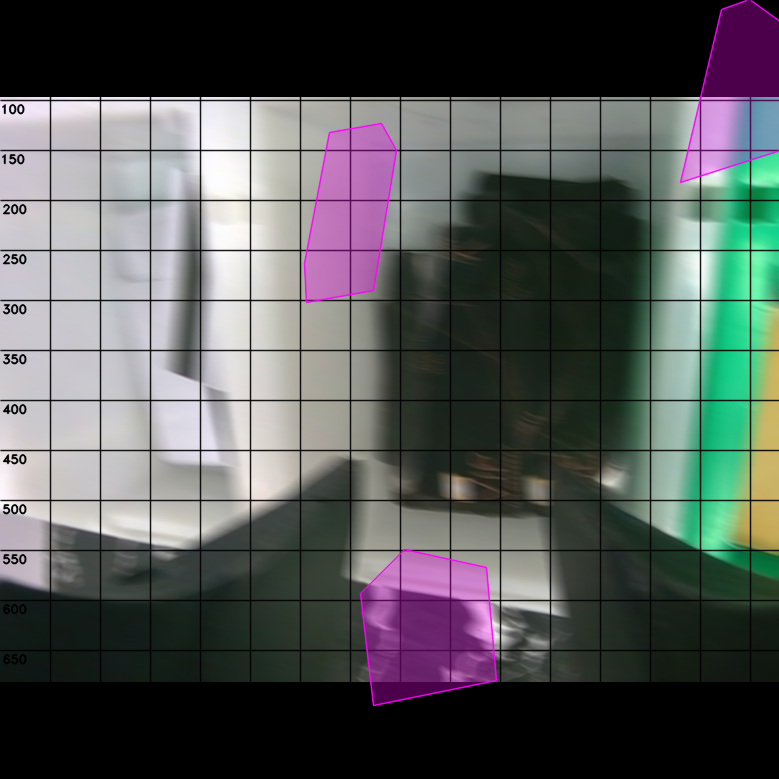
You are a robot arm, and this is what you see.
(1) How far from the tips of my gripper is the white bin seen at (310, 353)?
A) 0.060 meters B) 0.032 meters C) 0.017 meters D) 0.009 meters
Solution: A)
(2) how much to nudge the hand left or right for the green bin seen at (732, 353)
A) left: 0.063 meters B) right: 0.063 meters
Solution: B)
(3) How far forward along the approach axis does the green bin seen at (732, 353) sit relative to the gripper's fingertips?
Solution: 0.006 meters
